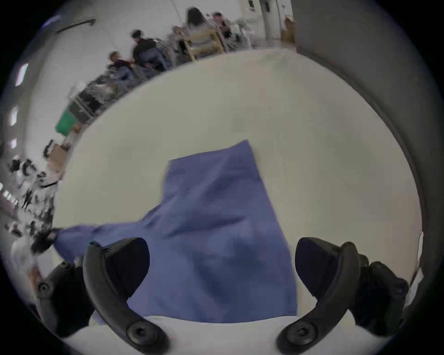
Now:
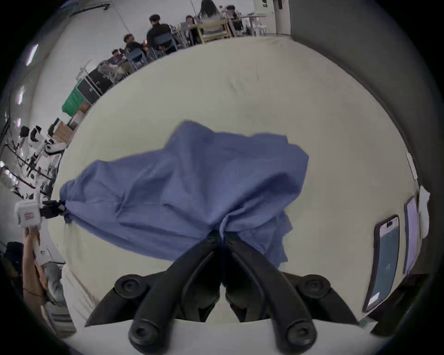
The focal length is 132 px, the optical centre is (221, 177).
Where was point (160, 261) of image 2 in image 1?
out of view
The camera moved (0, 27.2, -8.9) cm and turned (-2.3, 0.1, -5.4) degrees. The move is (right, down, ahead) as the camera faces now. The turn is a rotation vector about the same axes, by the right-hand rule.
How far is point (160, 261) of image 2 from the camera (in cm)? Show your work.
In image 1: out of view, so can't triangulate
Depth ≈ 14.3 cm
